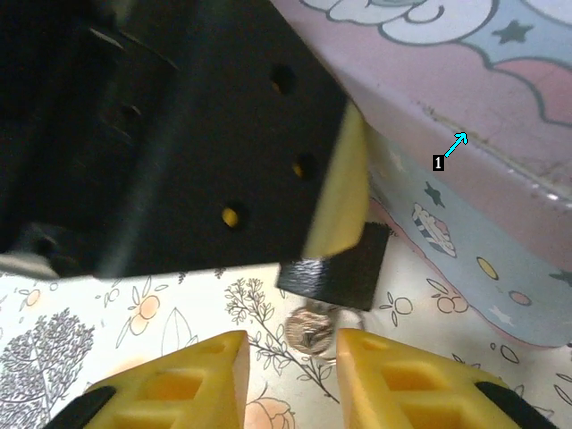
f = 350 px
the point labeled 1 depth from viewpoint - 5.3 cm
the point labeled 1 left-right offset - 2.6 cm right
